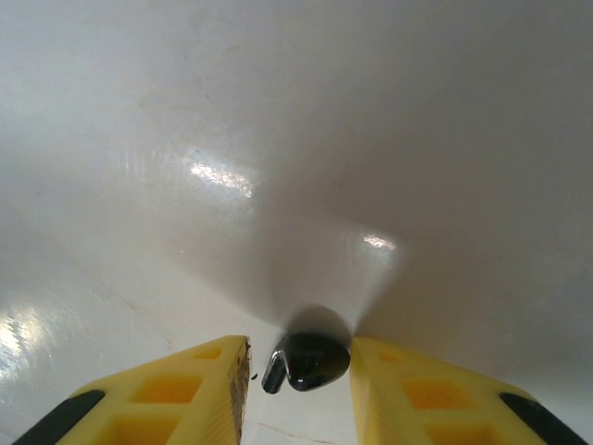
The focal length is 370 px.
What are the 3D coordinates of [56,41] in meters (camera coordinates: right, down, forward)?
(-0.050, -0.038, 0.075)

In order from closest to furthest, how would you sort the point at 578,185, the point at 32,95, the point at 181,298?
the point at 578,185 < the point at 32,95 < the point at 181,298

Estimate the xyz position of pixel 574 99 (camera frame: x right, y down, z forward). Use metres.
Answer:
(0.042, -0.018, 0.054)

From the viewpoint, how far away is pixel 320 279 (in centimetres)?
8.8

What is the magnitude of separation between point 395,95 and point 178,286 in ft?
0.257

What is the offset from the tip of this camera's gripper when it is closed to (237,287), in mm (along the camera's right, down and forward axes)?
(-17, -16, 4)

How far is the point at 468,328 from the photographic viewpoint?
83 millimetres

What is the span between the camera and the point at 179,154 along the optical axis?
0.265 ft

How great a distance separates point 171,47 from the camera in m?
0.068

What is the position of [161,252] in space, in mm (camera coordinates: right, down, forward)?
(-37, 8, 100)

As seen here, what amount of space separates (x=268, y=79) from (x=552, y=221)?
57 millimetres

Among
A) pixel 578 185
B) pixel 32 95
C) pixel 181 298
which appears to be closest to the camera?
pixel 578 185

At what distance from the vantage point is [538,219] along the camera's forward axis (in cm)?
6.5

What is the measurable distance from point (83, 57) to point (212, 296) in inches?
2.58

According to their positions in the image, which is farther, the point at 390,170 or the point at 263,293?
the point at 263,293

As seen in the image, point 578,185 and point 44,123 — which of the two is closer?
point 578,185

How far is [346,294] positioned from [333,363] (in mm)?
18

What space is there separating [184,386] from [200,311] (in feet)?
0.128

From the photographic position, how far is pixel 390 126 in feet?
0.210

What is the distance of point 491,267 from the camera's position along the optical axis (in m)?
0.073

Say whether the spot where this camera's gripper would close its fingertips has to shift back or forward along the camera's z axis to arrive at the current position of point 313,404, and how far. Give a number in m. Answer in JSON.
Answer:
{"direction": "forward", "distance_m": 0.024}

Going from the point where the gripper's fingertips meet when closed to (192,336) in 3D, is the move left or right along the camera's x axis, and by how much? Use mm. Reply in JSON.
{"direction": "left", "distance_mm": 35}

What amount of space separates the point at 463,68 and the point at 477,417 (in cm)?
5.5

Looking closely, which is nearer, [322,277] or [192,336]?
[322,277]

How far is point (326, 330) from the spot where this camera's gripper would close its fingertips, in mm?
9

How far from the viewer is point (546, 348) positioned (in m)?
0.079

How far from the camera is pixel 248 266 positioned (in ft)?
0.304
